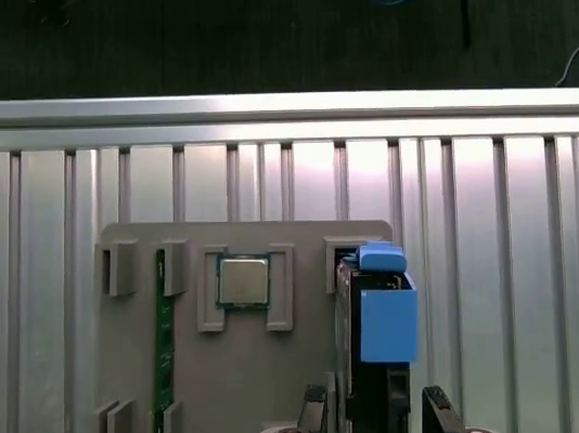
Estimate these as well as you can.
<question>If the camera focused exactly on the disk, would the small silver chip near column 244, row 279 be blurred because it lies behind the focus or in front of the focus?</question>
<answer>Behind the focus</answer>
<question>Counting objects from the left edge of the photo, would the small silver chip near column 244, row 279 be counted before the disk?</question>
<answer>Yes</answer>
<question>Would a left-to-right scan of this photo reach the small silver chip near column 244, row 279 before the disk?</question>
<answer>Yes</answer>
